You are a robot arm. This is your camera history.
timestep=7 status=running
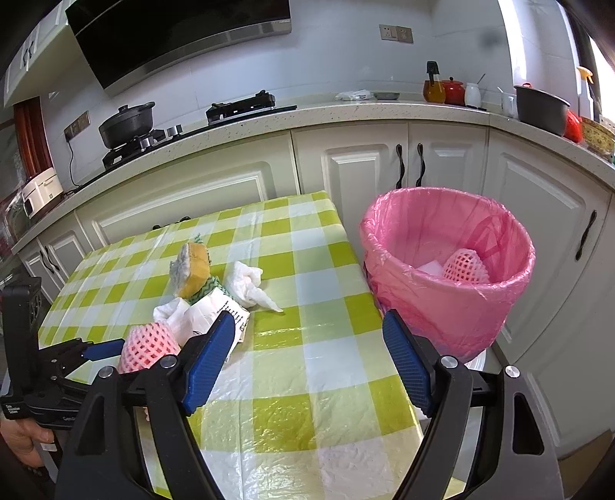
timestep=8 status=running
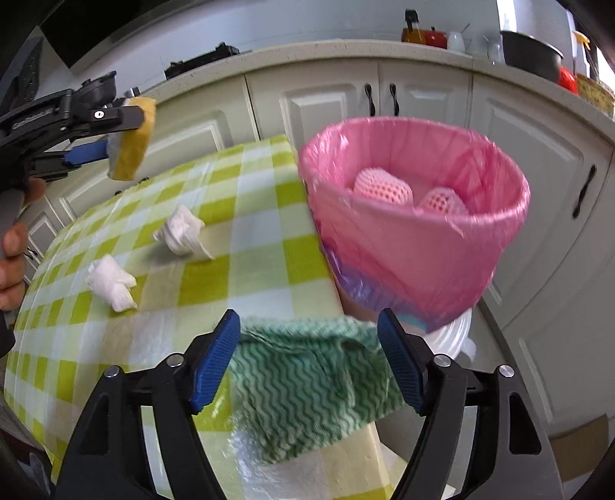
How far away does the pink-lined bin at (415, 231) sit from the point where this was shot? 13.8 cm
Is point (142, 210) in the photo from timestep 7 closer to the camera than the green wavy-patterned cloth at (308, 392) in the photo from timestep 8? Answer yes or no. no
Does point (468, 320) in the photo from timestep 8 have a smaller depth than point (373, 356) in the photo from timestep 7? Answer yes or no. no
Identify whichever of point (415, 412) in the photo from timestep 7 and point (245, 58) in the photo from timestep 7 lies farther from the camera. point (245, 58) in the photo from timestep 7
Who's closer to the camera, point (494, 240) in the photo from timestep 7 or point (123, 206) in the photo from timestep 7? point (494, 240) in the photo from timestep 7
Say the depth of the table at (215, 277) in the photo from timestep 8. 22.1 cm
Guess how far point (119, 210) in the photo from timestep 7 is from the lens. 52.8 cm
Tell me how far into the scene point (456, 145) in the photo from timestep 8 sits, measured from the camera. 25.2 cm
